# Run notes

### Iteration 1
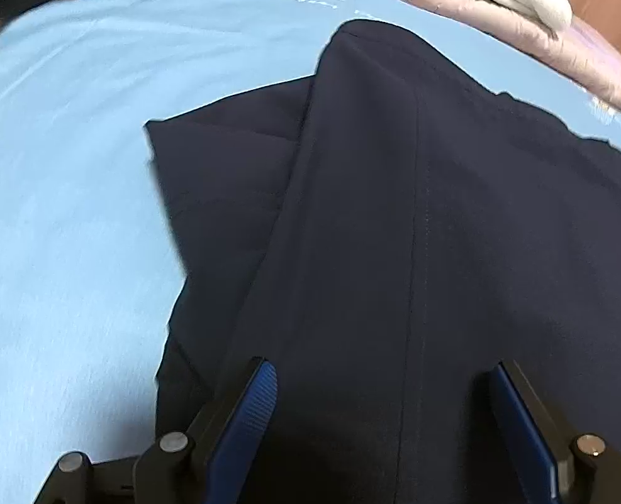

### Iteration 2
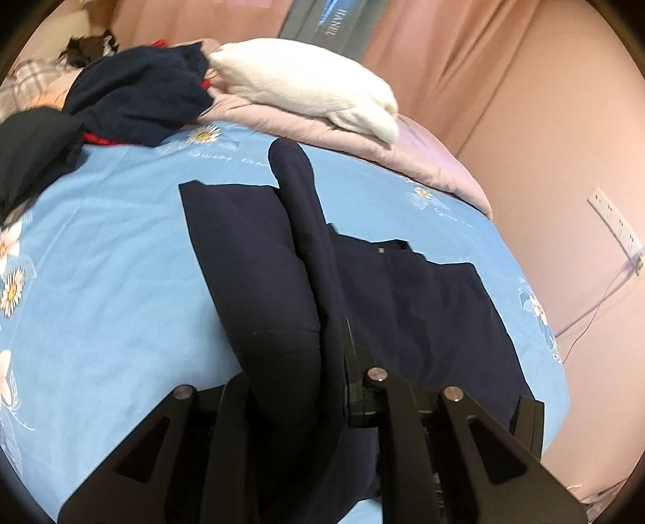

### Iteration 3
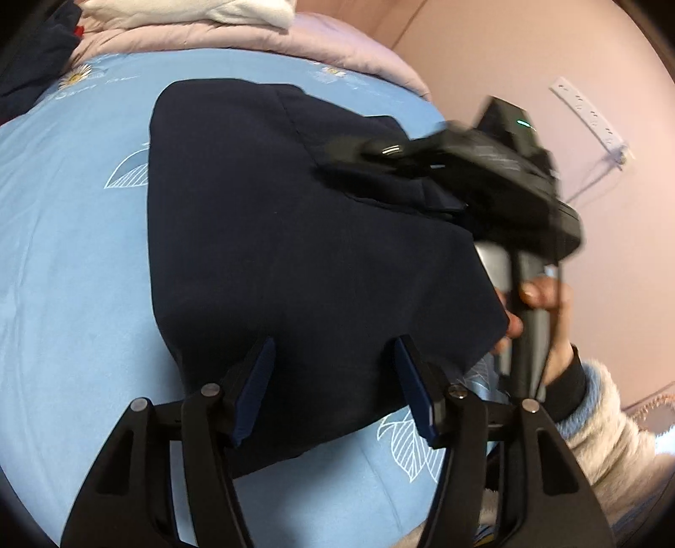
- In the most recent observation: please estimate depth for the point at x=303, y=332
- 11.6 centimetres from the camera.
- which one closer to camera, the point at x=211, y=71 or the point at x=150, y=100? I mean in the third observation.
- the point at x=150, y=100
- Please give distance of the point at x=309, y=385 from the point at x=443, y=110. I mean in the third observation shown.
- Roughly 144.5 centimetres.
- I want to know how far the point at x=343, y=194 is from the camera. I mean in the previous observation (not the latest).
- Close to 48.3 centimetres.
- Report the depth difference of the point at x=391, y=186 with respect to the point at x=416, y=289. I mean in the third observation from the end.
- The point at x=391, y=186 is farther by 2.9 centimetres.
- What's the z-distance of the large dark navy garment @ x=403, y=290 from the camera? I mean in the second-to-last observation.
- Depth: 32.2 centimetres.
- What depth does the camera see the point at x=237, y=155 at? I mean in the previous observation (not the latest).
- The camera is 45.7 centimetres from the point at x=237, y=155.
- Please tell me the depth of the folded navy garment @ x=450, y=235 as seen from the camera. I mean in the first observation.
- 16.9 centimetres, roughly.
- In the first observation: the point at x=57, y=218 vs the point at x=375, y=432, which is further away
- The point at x=57, y=218.
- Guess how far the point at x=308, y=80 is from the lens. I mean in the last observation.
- 40.7 centimetres.
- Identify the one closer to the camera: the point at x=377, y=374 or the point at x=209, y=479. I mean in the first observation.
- The point at x=209, y=479 is closer.
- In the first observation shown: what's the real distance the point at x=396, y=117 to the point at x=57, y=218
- They're about 18.9 centimetres apart.
